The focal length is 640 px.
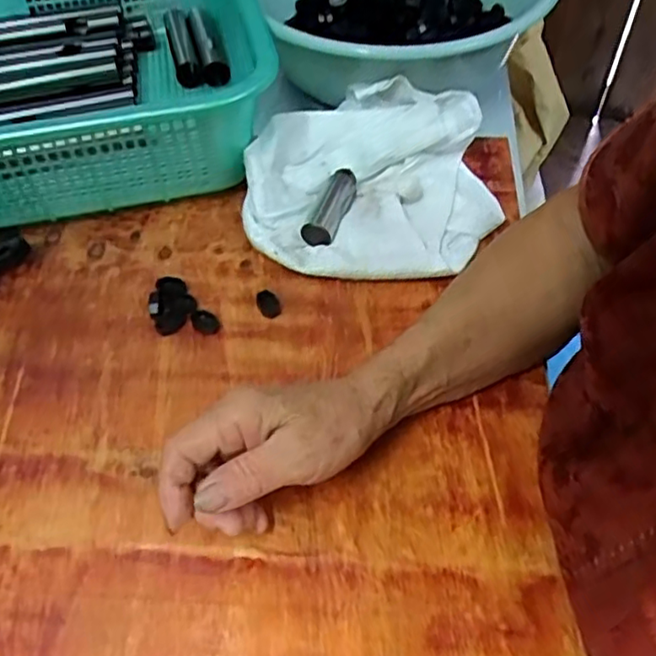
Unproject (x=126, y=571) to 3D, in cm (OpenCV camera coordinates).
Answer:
(-11.1, 13.4, 35.1)

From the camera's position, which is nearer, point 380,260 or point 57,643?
point 57,643

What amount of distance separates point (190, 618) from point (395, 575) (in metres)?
0.111

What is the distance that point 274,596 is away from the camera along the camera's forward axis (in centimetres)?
33.9

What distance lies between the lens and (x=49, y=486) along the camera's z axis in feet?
1.261

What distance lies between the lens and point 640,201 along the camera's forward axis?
1.110 feet

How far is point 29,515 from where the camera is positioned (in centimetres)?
37.3

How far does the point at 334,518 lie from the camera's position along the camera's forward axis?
0.366 metres

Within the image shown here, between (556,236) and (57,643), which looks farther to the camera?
(556,236)

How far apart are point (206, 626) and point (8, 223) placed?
36.1cm

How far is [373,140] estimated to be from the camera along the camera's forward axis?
54.5 cm

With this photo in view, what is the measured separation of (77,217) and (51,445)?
8.36 inches

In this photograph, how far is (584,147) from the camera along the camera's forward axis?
71.81 inches

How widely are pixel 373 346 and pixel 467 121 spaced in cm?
22.3

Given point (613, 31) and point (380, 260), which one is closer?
point (380, 260)

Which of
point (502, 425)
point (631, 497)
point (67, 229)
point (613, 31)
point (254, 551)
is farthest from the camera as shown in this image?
point (613, 31)

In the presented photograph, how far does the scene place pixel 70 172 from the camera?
0.481m

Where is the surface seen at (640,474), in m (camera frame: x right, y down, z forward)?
(0.125, 0.059, 0.256)

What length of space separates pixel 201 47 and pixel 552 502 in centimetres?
62.5

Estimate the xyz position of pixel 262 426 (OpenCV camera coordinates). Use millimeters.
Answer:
(-33, 50, 326)

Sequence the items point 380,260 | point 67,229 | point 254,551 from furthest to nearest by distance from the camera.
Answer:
point 67,229
point 380,260
point 254,551

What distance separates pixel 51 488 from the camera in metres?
0.383

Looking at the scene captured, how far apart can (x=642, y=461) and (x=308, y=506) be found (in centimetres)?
18.6
